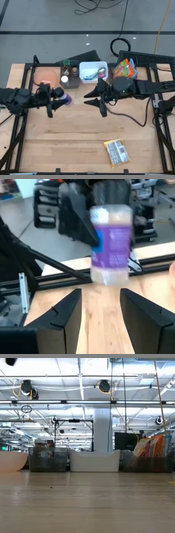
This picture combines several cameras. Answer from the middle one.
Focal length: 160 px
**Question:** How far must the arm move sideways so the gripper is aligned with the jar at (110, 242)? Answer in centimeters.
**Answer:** 1.6 to the right

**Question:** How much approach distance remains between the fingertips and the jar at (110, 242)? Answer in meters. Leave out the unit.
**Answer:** 0.076

